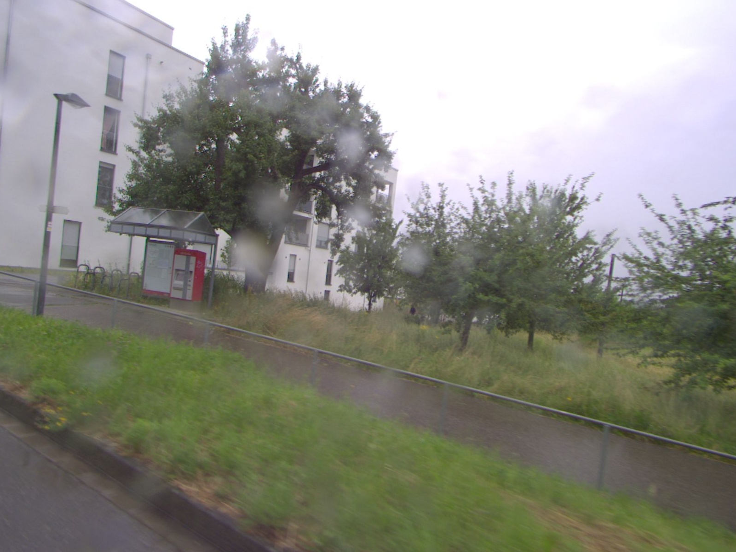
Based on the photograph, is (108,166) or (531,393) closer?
(531,393)

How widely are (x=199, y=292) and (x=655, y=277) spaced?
12955mm

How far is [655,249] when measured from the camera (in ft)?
41.0

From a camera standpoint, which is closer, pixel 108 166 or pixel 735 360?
pixel 735 360

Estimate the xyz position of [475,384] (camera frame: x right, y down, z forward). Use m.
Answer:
(2.44, 2.37, 10.29)

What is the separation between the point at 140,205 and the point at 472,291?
1254 cm

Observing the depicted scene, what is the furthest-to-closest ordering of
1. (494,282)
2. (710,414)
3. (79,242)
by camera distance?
1. (79,242)
2. (494,282)
3. (710,414)

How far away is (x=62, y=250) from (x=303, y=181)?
13.5m

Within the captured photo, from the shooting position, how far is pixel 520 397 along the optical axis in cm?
986

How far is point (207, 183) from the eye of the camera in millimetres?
15352

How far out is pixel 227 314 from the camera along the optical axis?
47.1 feet

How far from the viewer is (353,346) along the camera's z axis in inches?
448

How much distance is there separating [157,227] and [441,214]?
30.4 ft

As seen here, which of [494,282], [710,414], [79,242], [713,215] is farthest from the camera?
[79,242]

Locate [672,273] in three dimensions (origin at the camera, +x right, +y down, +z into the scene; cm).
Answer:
(827, -8, 1244)

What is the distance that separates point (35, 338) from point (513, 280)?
11097mm

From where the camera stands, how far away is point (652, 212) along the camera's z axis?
13.7 metres

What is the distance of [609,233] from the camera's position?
2085 cm

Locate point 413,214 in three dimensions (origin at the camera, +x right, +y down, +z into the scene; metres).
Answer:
(1.45, -1.92, 14.70)

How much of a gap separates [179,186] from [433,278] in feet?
27.9

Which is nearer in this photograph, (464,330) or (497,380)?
(497,380)

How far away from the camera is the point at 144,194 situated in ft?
47.7

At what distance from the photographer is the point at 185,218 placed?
580 inches
